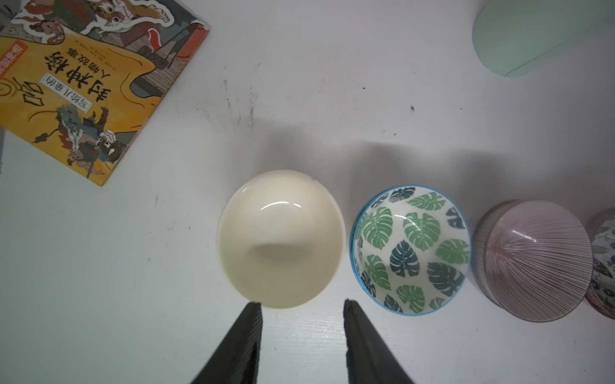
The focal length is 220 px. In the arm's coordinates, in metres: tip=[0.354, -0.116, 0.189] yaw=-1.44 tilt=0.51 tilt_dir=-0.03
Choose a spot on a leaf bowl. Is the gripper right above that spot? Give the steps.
Leaf bowl: at (411, 251)
Spot straight below the gripper: (291, 236)
Offset right in the picture: about 0.142 m
Offset up in the picture: about -0.014 m
Picture right, in the arm's axes = (cos(yaw), sin(yaw)) = (cos(-1.44), sin(-1.44)) = (0.130, -0.991)
Picture up, in the arm's axes = (-sin(yaw), cos(yaw)) = (0.991, 0.130)
Move = offset right * picture right + offset up * picture up = 0.142 * (0.130, -0.991) + (-0.014) * (0.991, 0.130) = (0.005, -0.143) m
Goal = tip + move = (0.354, -0.116) + (0.005, -0.143) = (0.359, -0.259) m
Length of the move = sqrt(0.005^2 + (-0.143)^2) = 0.143 m
Lined up (within 0.02 m)? 0.143 >= 0.02, so no
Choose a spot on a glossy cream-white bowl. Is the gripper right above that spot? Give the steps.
Glossy cream-white bowl: at (280, 226)
Spot straight below the gripper: (291, 236)
Offset right in the picture: about -0.013 m
Offset up in the picture: about 0.017 m
Picture right, in the arm's axes = (cos(yaw), sin(yaw)) = (cos(-1.44), sin(-1.44)) = (0.130, -0.991)
Picture up, in the arm's axes = (-sin(yaw), cos(yaw)) = (0.991, 0.130)
Move = offset right * picture right + offset up * picture up = -0.013 * (0.130, -0.991) + 0.017 * (0.991, 0.130) = (0.015, 0.015) m
Goal = tip + move = (0.354, -0.116) + (0.015, 0.015) = (0.369, -0.101) m
Length of the move = sqrt(0.015^2 + 0.015^2) = 0.021 m
Lined up (within 0.02 m)? 0.021 >= 0.02, so no
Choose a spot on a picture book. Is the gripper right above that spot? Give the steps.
Picture book: at (94, 59)
Spot straight below the gripper: (291, 236)
Offset right in the picture: about -0.237 m
Offset up in the picture: about 0.203 m
Picture right, in the arm's axes = (cos(yaw), sin(yaw)) = (cos(-1.44), sin(-1.44)) = (0.130, -0.991)
Picture up, in the arm's axes = (-sin(yaw), cos(yaw)) = (0.991, 0.130)
Move = offset right * picture right + offset up * picture up = -0.237 * (0.130, -0.991) + 0.203 * (0.991, 0.130) = (0.170, 0.261) m
Goal = tip + move = (0.354, -0.116) + (0.170, 0.261) = (0.524, 0.145) m
Length of the move = sqrt(0.170^2 + 0.261^2) = 0.311 m
Lined up (within 0.02 m)? 0.311 >= 0.02, so no
